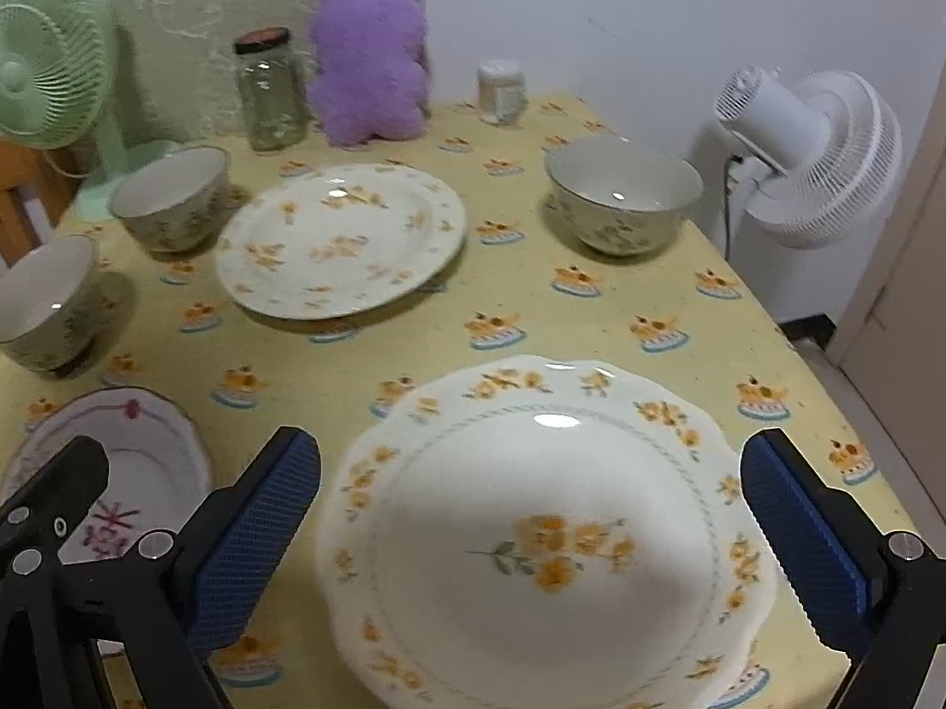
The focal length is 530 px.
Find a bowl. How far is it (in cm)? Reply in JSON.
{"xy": [629, 211], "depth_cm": 35.5}
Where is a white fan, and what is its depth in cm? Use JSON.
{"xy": [823, 141], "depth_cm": 63.2}
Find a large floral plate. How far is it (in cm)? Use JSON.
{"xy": [336, 242], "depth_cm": 42.4}
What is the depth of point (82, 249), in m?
0.31
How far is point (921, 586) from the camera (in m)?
0.05
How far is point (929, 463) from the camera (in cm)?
97.2
